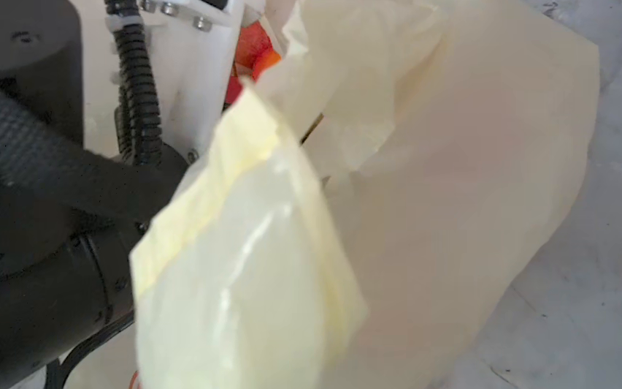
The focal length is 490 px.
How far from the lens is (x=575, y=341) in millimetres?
291

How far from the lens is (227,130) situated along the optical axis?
7.3cm

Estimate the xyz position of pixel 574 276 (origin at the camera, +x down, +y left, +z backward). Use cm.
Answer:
(4.2, -14.8, -30.5)

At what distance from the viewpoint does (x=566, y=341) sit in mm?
292

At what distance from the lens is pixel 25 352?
0.13 meters

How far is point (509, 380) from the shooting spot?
0.29 m

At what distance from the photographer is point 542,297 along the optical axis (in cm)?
30.4

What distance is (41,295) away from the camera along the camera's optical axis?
0.13 m

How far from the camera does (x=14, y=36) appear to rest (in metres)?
0.10

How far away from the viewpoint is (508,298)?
310mm
